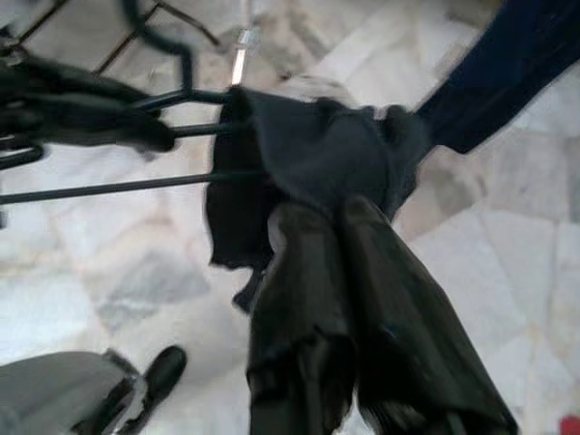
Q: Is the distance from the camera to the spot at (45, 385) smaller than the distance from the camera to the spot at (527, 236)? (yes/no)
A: Yes.
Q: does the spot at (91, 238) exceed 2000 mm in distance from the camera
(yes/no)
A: No.
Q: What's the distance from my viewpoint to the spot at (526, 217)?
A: 990 mm.
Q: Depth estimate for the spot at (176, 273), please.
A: 883 mm.
